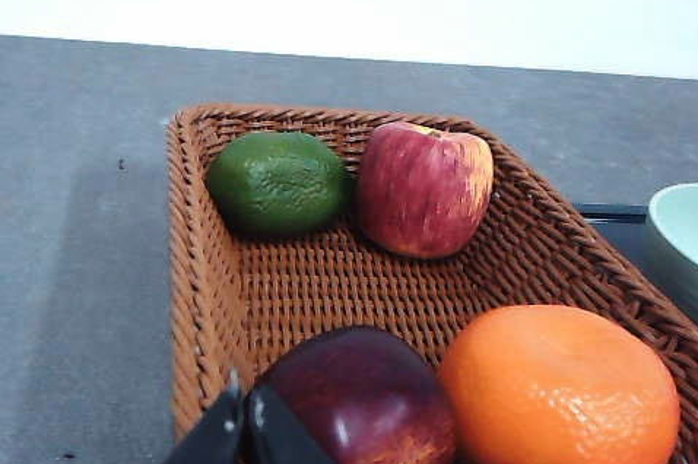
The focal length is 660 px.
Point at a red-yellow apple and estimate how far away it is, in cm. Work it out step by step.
Location: (424, 177)
Edge pixels: (358, 180), (486, 203)
Apparent span = √((486 - 358)² + (203 - 180)²) = 130 px
Actual span ≈ 6.6 cm
Distance from the camera = focal length × actual span / apparent span = 660 × 6.6 / 130 = 33.5 cm
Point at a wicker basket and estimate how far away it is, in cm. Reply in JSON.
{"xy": [248, 299], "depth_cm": 33.1}
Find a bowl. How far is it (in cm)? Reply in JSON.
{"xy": [679, 257], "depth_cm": 31.0}
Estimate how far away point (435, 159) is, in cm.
33.1
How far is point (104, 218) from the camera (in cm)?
40.3
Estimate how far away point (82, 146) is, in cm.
48.2
